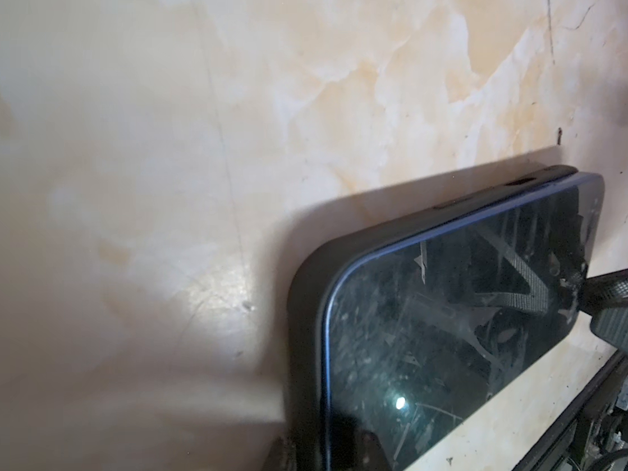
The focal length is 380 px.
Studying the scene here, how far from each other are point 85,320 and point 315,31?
64mm

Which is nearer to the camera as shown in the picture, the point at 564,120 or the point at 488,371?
the point at 488,371

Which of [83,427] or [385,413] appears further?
[385,413]

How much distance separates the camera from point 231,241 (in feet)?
0.243

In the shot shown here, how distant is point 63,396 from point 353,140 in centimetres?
7.2

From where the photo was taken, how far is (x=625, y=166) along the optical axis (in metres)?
0.230

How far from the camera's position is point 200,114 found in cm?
6.5

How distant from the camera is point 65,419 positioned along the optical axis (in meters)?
0.062

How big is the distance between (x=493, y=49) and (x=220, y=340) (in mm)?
110

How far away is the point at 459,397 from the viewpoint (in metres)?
0.121

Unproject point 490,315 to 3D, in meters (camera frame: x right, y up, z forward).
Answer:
(0.057, -0.024, 0.120)

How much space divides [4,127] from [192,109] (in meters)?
0.025

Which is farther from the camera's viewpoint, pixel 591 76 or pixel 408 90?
pixel 591 76

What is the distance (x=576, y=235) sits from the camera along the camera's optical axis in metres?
0.148

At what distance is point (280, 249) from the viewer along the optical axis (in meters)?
0.082

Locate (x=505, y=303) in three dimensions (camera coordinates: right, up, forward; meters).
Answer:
(0.064, -0.021, 0.125)

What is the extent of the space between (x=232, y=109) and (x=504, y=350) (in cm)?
12.1

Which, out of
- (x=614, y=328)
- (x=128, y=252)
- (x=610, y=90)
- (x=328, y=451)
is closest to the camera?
(x=128, y=252)

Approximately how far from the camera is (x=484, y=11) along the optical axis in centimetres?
10.8

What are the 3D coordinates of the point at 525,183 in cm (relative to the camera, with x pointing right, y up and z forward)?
(7.3, 1.7, 13.0)

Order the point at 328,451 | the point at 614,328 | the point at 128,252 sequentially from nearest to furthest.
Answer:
the point at 128,252 → the point at 328,451 → the point at 614,328

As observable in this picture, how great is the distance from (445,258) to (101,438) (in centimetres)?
8.4

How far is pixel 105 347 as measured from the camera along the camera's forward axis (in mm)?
64
